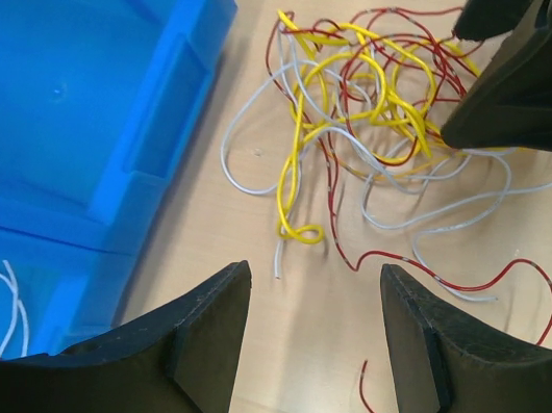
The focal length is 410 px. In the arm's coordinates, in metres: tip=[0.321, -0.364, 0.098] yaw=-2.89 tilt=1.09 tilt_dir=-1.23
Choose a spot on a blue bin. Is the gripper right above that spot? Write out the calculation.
Blue bin: pixel (105, 54)
Where the gripper would land: (344, 282)
Error right in the image: about -0.155 m
Error up in the image: about 0.149 m
Image right, in the arm's axes = (cos(yaw), sin(yaw)) = (cos(-2.89), sin(-2.89)) = (-0.969, -0.249)
Image up, in the arm's axes = (-sin(yaw), cos(yaw)) = (0.249, -0.969)
Move = error right * image right + error up * image up = -0.155 * (-0.969, -0.249) + 0.149 * (0.249, -0.969) = (0.187, -0.106) m
Goal = tip + move = (0.321, -0.364) + (0.187, -0.106) = (0.508, -0.470) m
Distance to move = sqrt(0.187^2 + (-0.106)^2) = 0.215 m
Lined up (within 0.02 m)? 0.215 >= 0.02, so no
